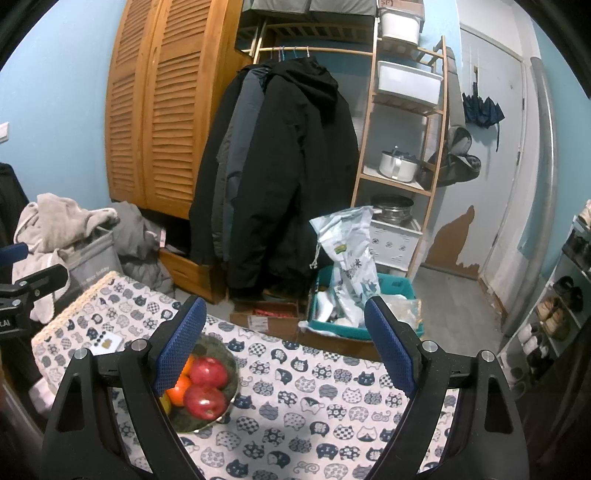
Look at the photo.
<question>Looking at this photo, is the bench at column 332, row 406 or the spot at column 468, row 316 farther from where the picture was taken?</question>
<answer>The spot at column 468, row 316.</answer>
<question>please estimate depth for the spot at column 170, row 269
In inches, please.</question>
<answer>About 41.0 inches.</answer>
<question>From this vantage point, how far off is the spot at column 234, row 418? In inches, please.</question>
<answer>About 12.1 inches.</answer>
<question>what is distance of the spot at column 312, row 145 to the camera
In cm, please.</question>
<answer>About 63.0 centimetres.</answer>
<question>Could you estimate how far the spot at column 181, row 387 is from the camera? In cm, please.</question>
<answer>About 31.1 centimetres.</answer>
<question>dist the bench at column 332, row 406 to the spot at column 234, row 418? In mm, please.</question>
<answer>About 195 millimetres.</answer>
